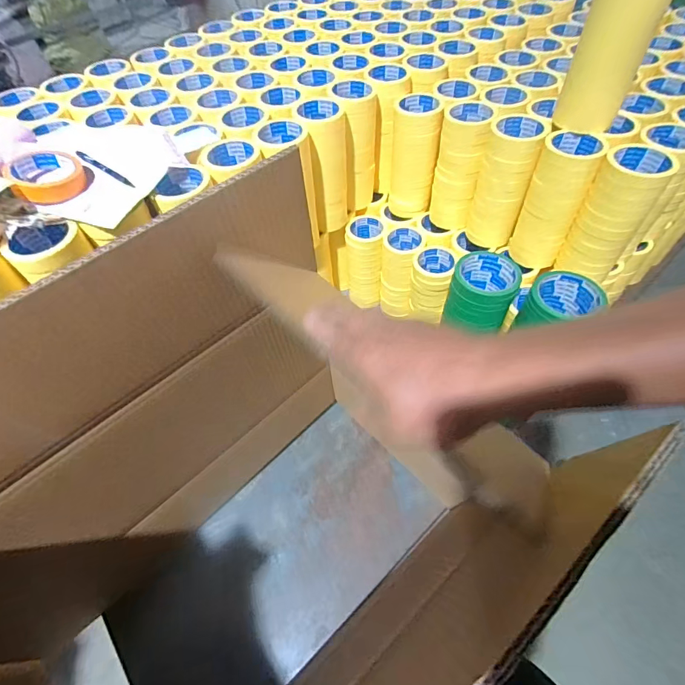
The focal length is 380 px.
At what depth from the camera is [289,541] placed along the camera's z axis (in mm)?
728

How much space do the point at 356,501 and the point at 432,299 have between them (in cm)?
45.3

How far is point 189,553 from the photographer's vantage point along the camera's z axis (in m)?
0.72

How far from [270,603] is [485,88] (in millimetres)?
1063

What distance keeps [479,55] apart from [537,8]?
252mm

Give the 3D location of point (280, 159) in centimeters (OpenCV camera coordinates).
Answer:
(-5.6, -16.4, 34.2)

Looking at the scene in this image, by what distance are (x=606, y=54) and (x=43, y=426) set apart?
2.859 ft

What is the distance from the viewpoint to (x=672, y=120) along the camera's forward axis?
2.072 ft

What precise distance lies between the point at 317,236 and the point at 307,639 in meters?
0.77

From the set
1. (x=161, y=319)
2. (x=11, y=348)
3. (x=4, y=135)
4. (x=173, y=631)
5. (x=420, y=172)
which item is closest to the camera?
(x=11, y=348)

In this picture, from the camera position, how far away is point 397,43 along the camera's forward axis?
0.87 meters

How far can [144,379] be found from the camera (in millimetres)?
412

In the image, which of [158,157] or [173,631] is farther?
[173,631]

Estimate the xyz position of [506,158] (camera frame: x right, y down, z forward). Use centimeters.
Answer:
(29.2, -32.8, 67.9)

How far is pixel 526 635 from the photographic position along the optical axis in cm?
16.7

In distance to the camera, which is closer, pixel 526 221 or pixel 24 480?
pixel 24 480

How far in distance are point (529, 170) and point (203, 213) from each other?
60.9 centimetres

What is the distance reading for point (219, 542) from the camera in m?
0.73

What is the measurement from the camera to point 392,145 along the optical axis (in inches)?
32.68

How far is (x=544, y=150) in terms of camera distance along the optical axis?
2.134 feet

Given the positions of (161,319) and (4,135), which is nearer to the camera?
(161,319)

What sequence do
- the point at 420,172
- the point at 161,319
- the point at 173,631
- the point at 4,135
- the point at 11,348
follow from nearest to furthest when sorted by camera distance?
the point at 11,348, the point at 161,319, the point at 4,135, the point at 173,631, the point at 420,172

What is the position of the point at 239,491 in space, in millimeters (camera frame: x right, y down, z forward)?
(-212, 306, 783)
